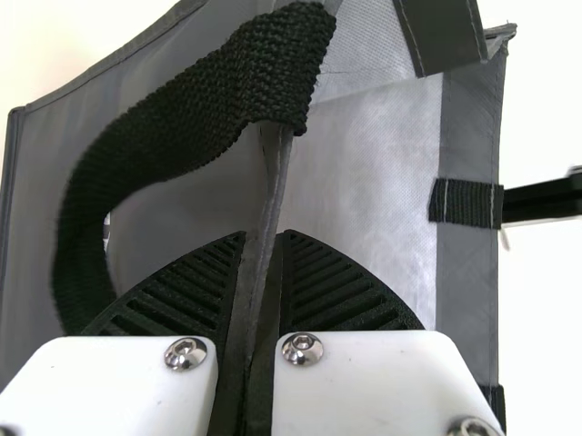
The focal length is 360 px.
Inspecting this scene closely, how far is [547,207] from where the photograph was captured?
0.328 metres

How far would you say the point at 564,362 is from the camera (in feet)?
1.251

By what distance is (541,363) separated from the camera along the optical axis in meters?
0.395

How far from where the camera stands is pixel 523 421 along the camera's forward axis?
1.415 ft

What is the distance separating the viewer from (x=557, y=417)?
0.404 metres

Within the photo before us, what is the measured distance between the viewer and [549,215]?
1.080ft

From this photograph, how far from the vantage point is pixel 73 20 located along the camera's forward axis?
412 millimetres
